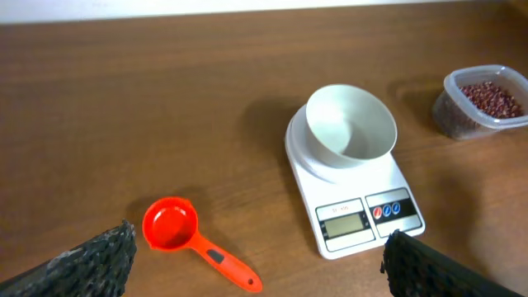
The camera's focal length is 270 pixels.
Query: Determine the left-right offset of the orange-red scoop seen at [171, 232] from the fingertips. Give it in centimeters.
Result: left by 10.8 centimeters
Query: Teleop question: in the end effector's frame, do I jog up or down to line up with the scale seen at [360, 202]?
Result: down
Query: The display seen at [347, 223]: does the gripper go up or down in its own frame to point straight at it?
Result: down
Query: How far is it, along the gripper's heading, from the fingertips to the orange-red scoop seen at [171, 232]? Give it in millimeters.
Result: 166 millimeters
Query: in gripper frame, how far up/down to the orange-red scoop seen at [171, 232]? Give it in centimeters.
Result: down by 15.2 centimeters
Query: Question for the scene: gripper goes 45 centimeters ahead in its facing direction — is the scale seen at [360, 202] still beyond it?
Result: nope
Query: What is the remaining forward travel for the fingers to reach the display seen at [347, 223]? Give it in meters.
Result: 0.190 meters
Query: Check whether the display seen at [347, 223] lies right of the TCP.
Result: yep
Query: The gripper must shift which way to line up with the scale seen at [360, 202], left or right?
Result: right
